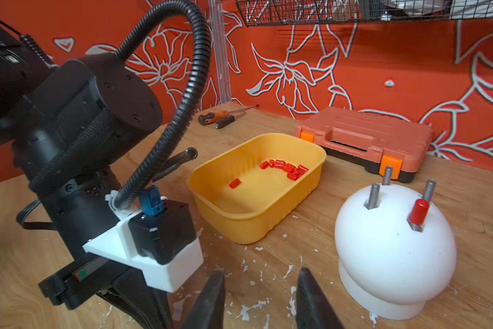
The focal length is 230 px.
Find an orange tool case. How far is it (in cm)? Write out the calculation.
Location: (377, 141)
Endpoints: (306, 120), (424, 156)
Size in the image = sqrt((424 - 306)**2 + (156 - 120)**2) = 123 px
Real size ~ 26.4 cm
Depth = focal length * real size / size in the image = 230 * 26.4 / 123 = 49.4 cm
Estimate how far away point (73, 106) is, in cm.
17.3
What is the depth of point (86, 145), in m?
0.172
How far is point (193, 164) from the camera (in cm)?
55.5
